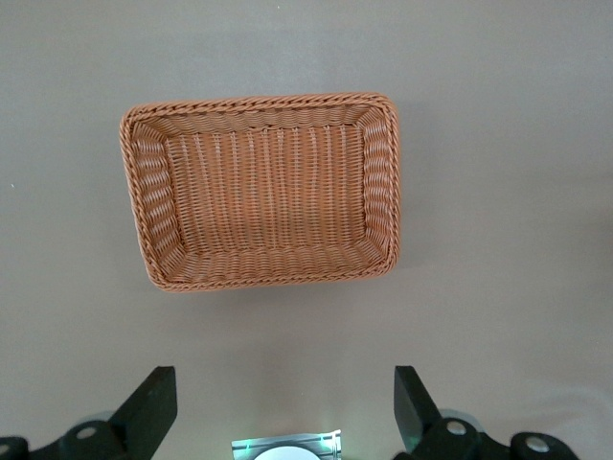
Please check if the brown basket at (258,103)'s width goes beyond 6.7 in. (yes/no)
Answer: yes
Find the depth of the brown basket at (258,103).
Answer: 44.9 cm
